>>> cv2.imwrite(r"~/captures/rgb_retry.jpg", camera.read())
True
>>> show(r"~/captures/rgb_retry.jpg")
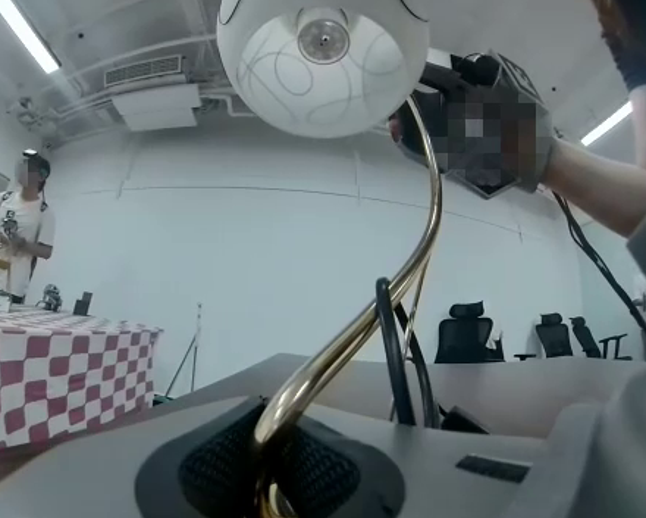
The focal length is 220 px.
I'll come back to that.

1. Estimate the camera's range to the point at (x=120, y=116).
1.78m
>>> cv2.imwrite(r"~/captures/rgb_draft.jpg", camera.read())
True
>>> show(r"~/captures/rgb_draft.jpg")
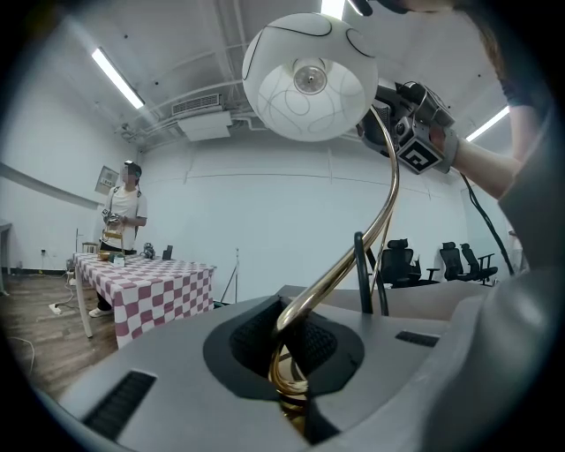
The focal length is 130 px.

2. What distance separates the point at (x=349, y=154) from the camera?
2.04m
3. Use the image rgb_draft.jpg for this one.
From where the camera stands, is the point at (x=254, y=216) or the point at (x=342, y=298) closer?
the point at (x=342, y=298)
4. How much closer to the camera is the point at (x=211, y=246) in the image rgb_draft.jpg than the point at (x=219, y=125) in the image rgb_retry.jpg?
0.30m
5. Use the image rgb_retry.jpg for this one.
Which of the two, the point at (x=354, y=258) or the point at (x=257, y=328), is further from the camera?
the point at (x=354, y=258)
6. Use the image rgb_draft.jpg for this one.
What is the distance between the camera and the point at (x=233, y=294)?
1.73m
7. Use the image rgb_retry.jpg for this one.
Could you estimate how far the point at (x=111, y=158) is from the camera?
1.77m
